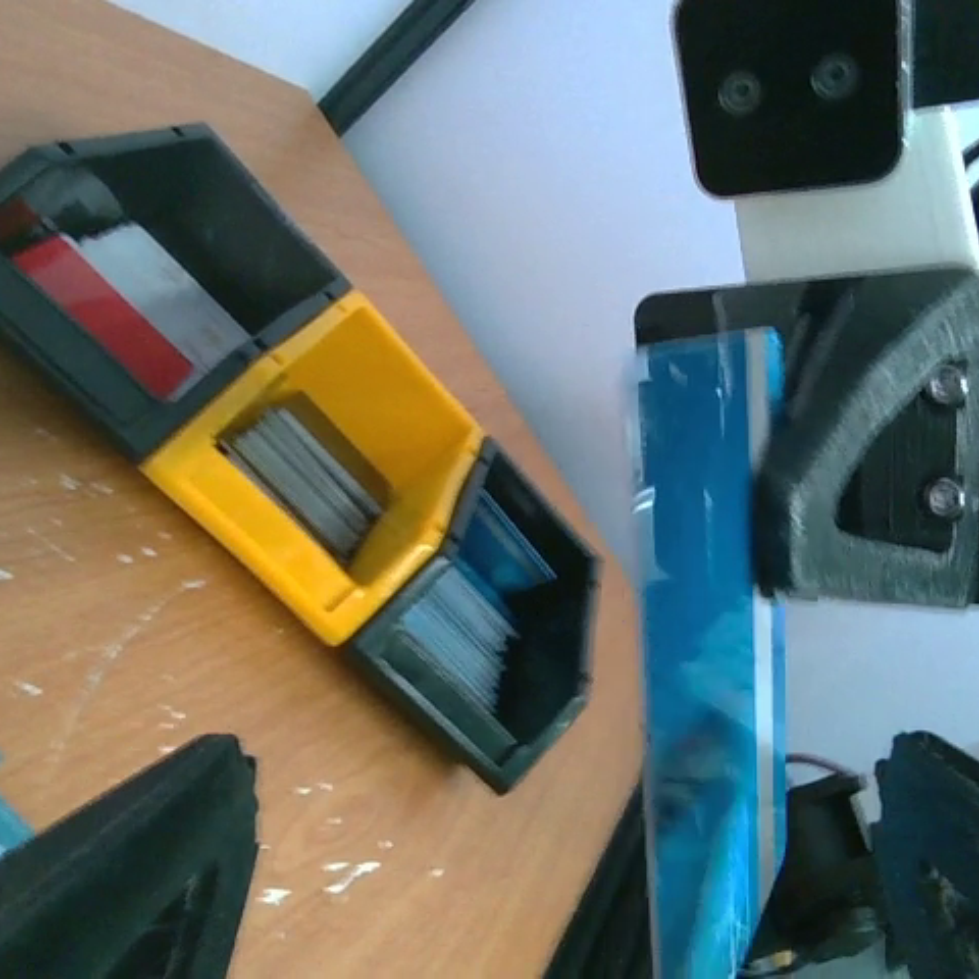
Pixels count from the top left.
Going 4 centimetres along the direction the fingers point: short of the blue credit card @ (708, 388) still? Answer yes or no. no
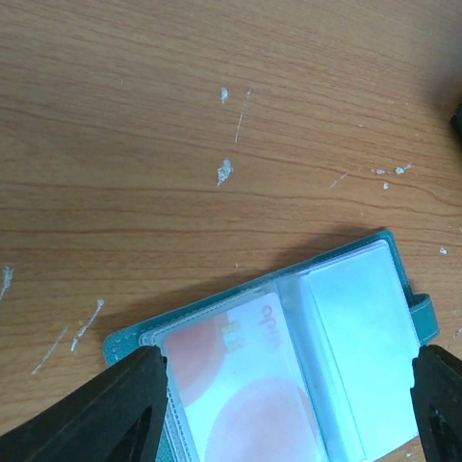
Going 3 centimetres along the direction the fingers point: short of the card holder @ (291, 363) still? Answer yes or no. yes
